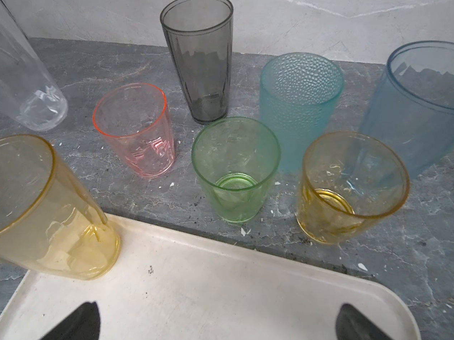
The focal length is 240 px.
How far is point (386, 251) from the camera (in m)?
0.256
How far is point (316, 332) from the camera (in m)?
0.221
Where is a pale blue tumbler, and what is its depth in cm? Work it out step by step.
Location: (290, 120)
Edge pixels: (259, 95), (326, 124)
Size in the image = sqrt((326 - 259)**2 + (124 - 95)**2) = 73 px
Physical size ~ 7.0 cm
Distance = focal length * physical size / size in the image = 240 * 7.0 / 73 = 23.0 cm
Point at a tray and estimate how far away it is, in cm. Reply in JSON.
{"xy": [219, 315], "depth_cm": 23.4}
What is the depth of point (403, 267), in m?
0.246
